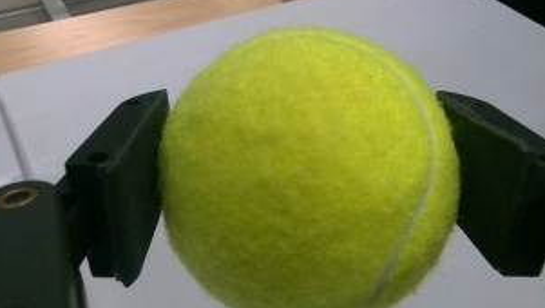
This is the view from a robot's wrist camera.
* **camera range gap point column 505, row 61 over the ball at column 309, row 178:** 37.0 centimeters.
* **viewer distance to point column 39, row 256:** 6.1 centimeters.
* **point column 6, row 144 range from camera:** 28.3 centimeters.
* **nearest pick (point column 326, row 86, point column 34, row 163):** Point column 326, row 86.
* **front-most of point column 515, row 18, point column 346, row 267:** Point column 346, row 267.
